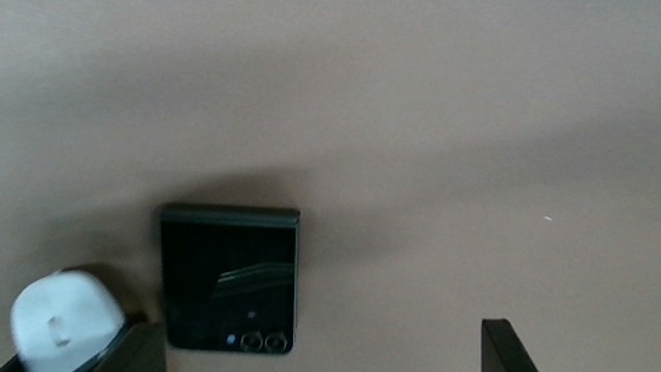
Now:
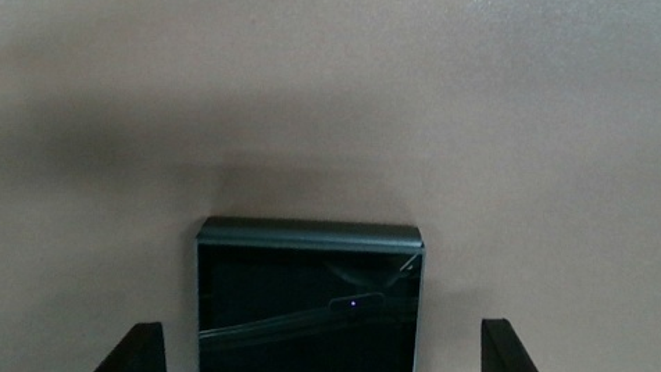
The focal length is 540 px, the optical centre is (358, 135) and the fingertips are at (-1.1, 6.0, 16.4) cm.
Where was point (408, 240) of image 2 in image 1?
[290, 218]
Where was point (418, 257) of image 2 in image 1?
[293, 230]
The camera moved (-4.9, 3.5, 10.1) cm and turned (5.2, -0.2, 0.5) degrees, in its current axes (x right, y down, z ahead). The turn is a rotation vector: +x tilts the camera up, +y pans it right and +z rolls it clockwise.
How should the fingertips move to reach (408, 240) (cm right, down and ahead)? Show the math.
Same point in image 1: (290, 218)
Lens distortion: small
Corrected for the turn = (290, 218) rotated by (-5.2, 0.2, -0.5) degrees = (292, 270)
Parallax in x = 292 - 408 = -116 px
Pixels from centre = 292 - 358 = -66 px
Depth = (focal length * move right - pixels from centre * move ahead) / parallax = (540 * (-4.9) - (-66) * 10.1) / (-116) = (-2646 - (-666.6)) / (-116) = -1979.4 / (-116) = 17.1 cm
Right of the camera = (x - centre x) * depth / focal length = (408 - 358) * 17.1 / 540 = 1.6 cm
Down from the camera = (y - centre y) * depth / focal length = (240 - 135) * 17.1 / 540 = 3.3 cm
Offset = (right, down, depth) - fingertips = (1.6, 3.3, 17.1) - (-1.1, 6.0, 16.4) = (2.7, -2.7, 0.7) cm
Would the fingertips close on that exact spot? no
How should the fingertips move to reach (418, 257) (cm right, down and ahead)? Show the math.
Same point in image 1: (293, 230)
Lens distortion: small
Corrected for the turn = (293, 230) rotated by (-5.2, 0.2, -0.5) degrees = (295, 282)
Parallax in x = 295 - 418 = -123 px
Pixels from centre = 295 - 358 = -63 px
Depth = (focal length * move right - pixels from centre * move ahead) / parallax = (540 * (-4.9) - (-63) * 10.1) / (-123) = (-2646 - (-636.3)) / (-123) = -2009.7 / (-123) = 16.3 cm
Right of the camera = (x - centre x) * depth / focal length = (418 - 358) * 16.3 / 540 = 1.8 cm
Down from the camera = (y - centre y) * depth / focal length = (257 - 135) * 16.3 / 540 = 3.7 cm
Offset = (right, down, depth) - fingertips = (1.8, 3.7, 16.3) - (-1.1, 6.0, 16.4) = (2.9, -2.3, -0.1) cm
Would the fingertips close on that exact spot? no
